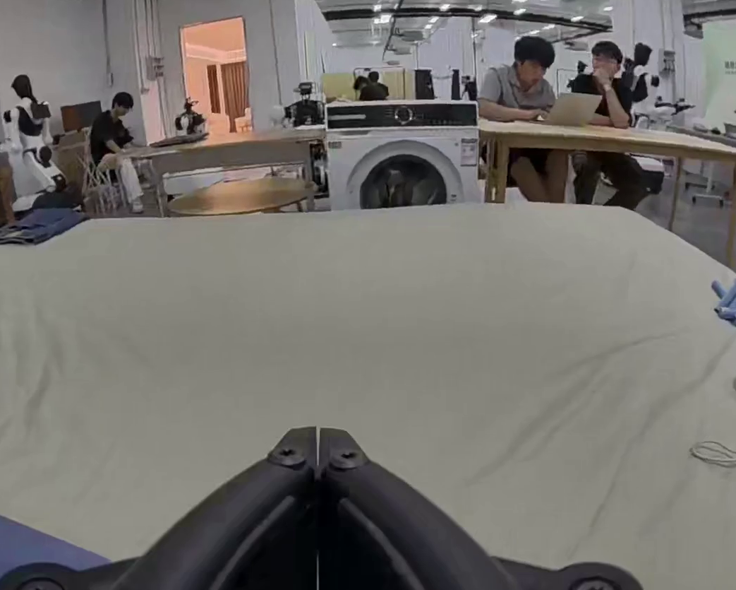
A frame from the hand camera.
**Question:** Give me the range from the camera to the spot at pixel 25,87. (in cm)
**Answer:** 242.9 centimetres

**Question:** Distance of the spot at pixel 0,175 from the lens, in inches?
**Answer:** 124.1 inches

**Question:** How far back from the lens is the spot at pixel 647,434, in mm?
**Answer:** 338 millimetres

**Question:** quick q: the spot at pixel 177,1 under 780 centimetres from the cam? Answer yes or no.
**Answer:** yes

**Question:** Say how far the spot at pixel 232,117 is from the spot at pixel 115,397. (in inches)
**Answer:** 269.3 inches

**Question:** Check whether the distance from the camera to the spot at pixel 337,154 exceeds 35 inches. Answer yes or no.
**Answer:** yes

